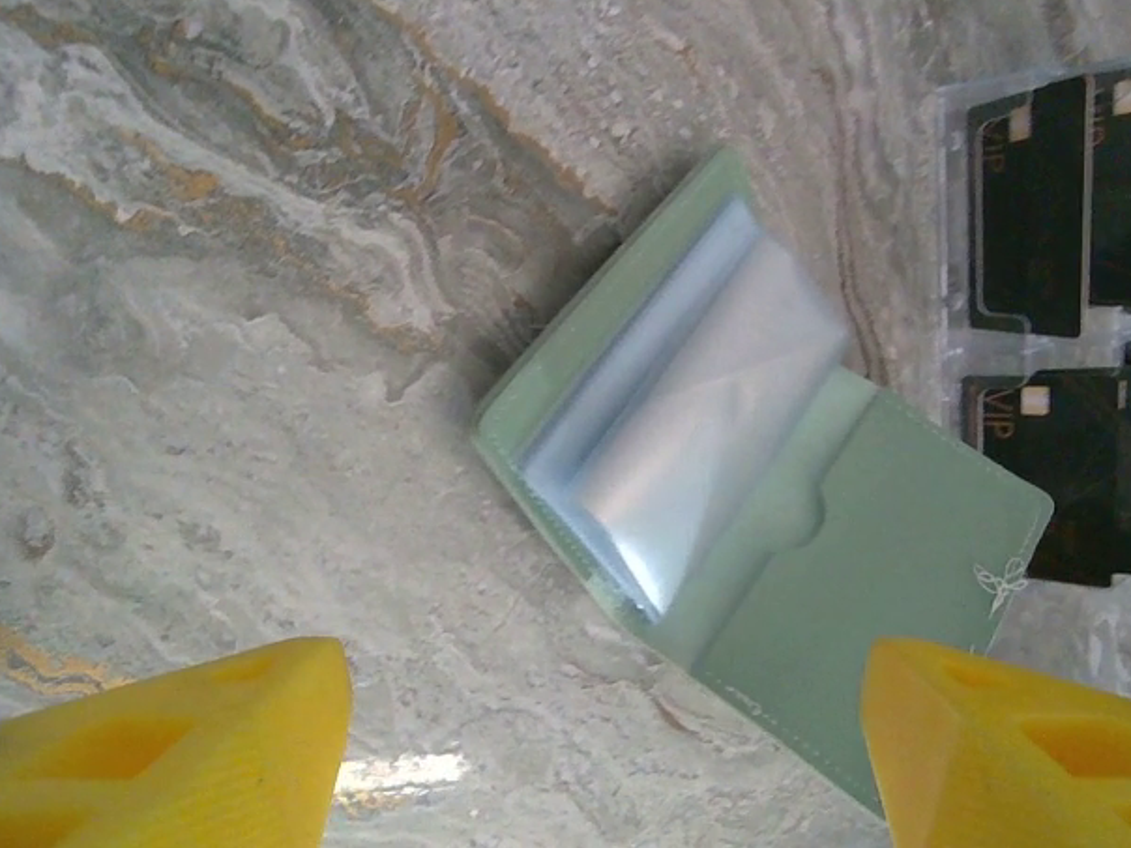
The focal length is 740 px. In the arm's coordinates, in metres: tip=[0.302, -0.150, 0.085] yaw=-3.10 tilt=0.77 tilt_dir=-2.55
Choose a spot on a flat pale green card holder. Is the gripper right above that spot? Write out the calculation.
Flat pale green card holder: pixel (811, 532)
Spot straight below the gripper: (373, 554)
Gap right in the image ~ 0.105 m
Gap up in the image ~ -0.006 m (measured parallel to the ground, though from here the point appears above the landing spot)
Image right, in the arm's axes = (cos(yaw), sin(yaw)) = (cos(-3.10), sin(-3.10)) = (-0.999, -0.042)
Image up, in the arm's axes = (-sin(yaw), cos(yaw)) = (0.042, -0.999)
Move = gap right * image right + gap up * image up = 0.105 * (-0.999, -0.042) + (-0.006) * (0.042, -0.999) = (-0.105, 0.002) m
New position = tip + move = (0.302, -0.150) + (-0.105, 0.002) = (0.197, -0.148) m
Length of the move = sqrt((-0.105)**2 + 0.002**2) = 0.105 m
Lined up (within 0.02 m)? 0.105 >= 0.02, so no
